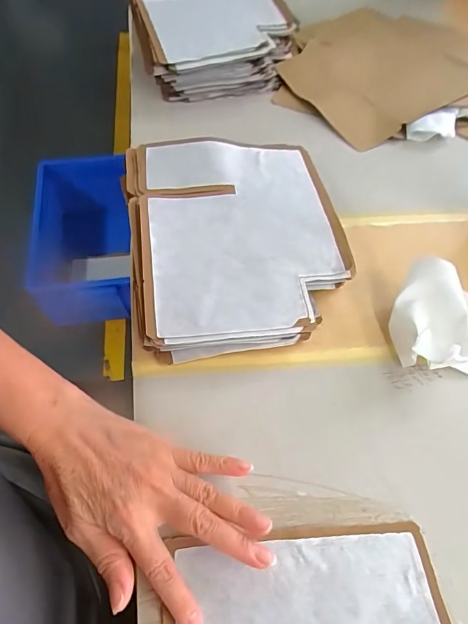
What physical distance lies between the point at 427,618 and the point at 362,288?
282 millimetres

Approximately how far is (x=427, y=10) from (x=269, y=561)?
0.891 m

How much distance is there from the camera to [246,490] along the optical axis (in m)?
0.304

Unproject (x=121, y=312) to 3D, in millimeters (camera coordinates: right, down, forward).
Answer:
(-332, 7, 1177)

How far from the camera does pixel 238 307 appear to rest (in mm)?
362

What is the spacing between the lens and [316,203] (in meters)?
0.438

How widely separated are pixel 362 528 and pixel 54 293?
1024mm

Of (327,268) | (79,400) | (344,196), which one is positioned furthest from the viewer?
(344,196)

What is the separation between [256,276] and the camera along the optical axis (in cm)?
38.6

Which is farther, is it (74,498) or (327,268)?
(327,268)

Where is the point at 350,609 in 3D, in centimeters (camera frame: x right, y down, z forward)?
(7.9, 20.5, 26.6)

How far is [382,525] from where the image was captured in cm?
30.1

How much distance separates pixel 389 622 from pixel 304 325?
0.224m

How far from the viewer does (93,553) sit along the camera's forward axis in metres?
0.247

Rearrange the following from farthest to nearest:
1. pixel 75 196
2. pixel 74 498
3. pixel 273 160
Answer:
pixel 75 196, pixel 273 160, pixel 74 498

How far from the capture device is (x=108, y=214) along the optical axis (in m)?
1.564

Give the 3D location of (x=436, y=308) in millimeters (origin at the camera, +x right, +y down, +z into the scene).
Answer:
(180, 0, 383)

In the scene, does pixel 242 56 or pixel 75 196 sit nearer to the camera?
pixel 242 56

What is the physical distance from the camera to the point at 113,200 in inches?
58.90

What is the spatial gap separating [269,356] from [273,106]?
381mm

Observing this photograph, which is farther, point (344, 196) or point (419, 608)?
point (344, 196)

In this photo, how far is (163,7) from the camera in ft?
2.098

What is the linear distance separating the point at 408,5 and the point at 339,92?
326 millimetres
